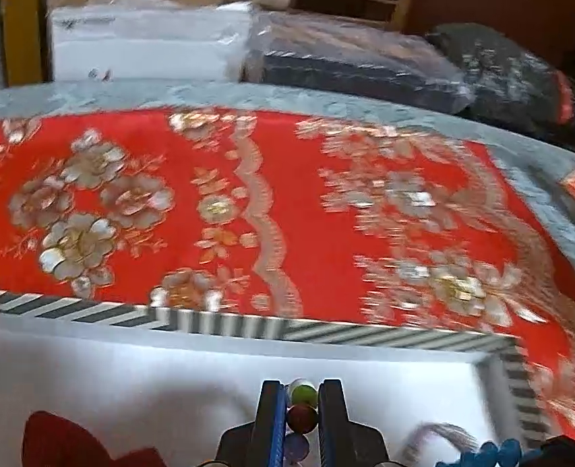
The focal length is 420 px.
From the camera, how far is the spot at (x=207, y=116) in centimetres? 38.2 cm.
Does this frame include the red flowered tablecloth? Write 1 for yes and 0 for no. 1
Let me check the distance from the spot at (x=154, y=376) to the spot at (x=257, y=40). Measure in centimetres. 43.2 cm.
